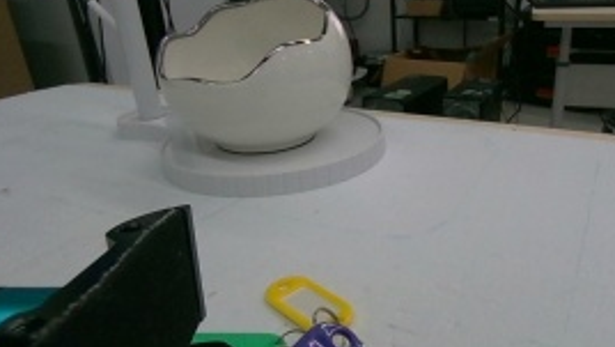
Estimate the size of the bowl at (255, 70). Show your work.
True size ≈ 12.4 cm
Opposite edges: (179, 115), (345, 32)
Apparent size = √((345 − 179)² + (115 − 32)²) = 186 px
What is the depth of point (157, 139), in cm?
42.4
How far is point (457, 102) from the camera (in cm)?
176.9
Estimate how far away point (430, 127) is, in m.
0.43
